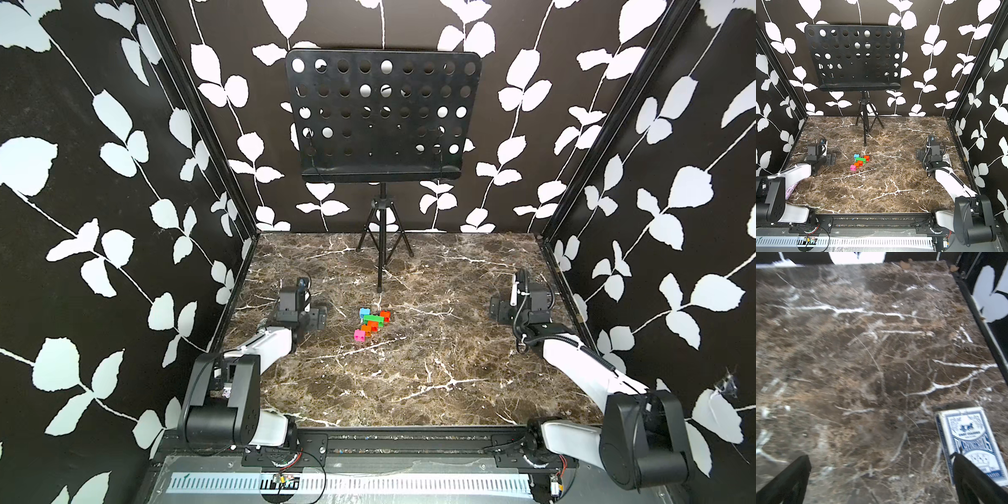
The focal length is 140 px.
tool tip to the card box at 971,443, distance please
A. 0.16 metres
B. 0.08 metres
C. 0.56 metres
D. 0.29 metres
A. 0.16 metres
